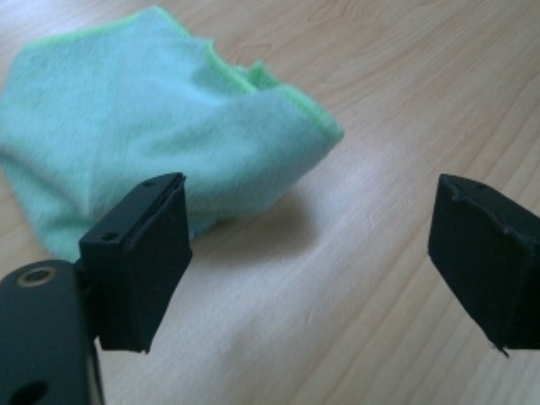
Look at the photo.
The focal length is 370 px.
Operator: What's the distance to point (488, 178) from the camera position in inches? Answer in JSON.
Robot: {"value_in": 7.9}
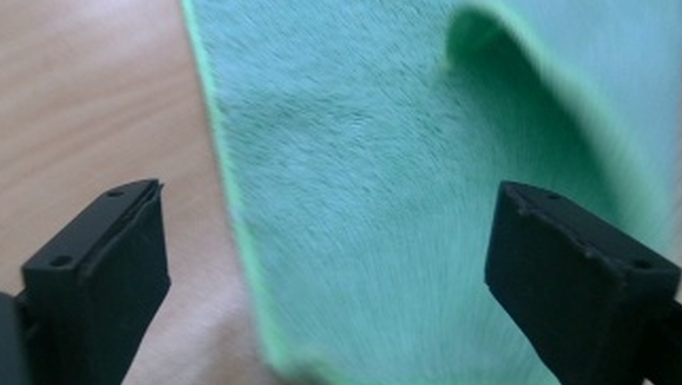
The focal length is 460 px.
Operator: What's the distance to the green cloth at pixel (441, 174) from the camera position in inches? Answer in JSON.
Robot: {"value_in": 6.7}
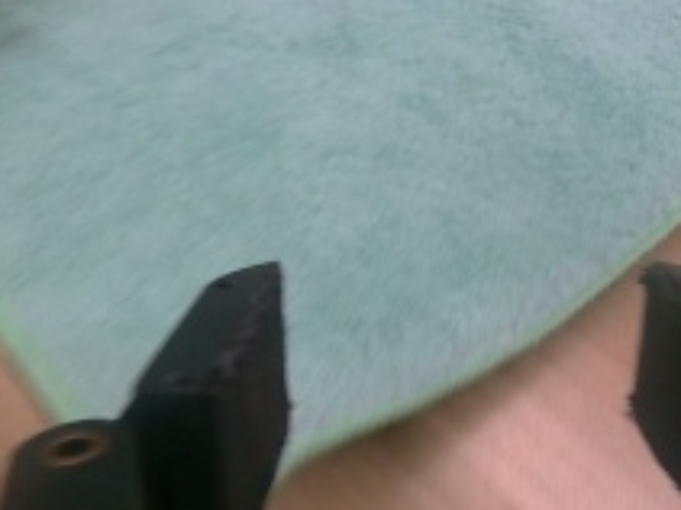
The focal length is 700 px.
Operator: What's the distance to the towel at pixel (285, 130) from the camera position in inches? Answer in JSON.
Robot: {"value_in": 9.1}
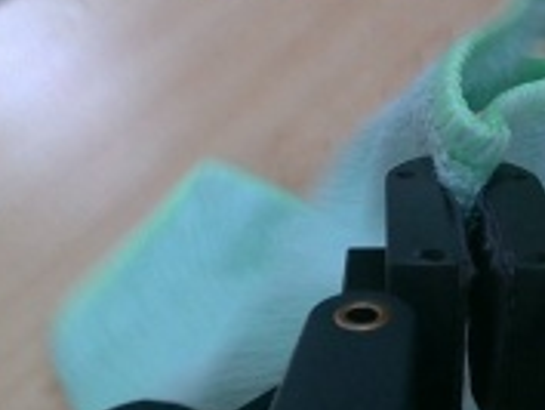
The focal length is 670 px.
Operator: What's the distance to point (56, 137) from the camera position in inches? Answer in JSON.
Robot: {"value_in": 13.4}
